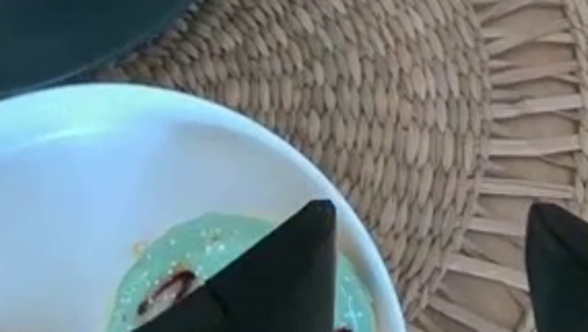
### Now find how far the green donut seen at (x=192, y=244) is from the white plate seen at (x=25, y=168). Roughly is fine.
roughly 3 inches

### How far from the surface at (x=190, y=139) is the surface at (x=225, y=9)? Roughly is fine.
roughly 2 inches

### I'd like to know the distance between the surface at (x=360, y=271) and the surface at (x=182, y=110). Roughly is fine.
roughly 3 inches

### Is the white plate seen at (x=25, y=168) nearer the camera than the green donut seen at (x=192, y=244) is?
no

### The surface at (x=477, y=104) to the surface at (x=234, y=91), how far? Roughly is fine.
roughly 3 inches

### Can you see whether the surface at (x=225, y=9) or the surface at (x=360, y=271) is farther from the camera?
the surface at (x=225, y=9)

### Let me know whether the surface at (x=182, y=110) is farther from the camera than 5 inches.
yes

